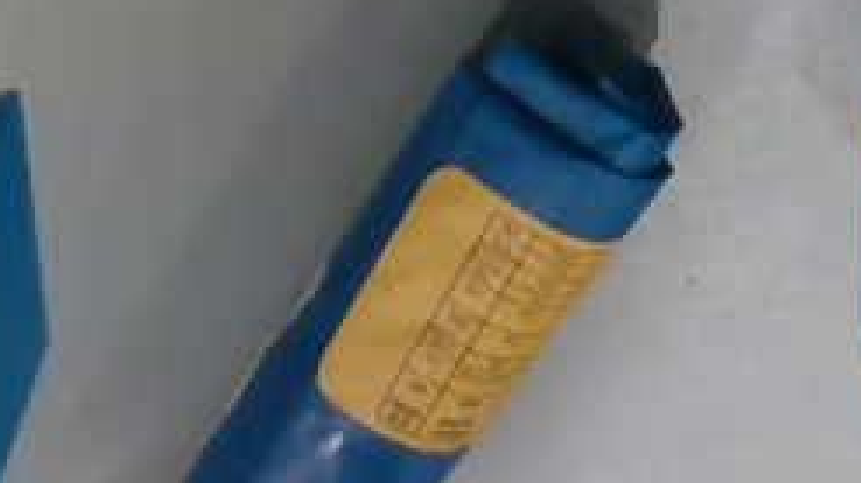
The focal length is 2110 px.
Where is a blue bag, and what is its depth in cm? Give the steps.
Location: (393, 362)
Edge pixels: (292, 316), (471, 445)
Span in the image = sqrt((471 - 292)**2 + (445 - 316)**2) = 221 px
Physical span ~ 3.8 cm
Depth = focal length * physical span / span in the image = 2110 * 3.8 / 221 = 36.3 cm
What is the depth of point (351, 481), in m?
0.360
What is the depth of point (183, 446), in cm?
39.0
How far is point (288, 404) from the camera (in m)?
0.359
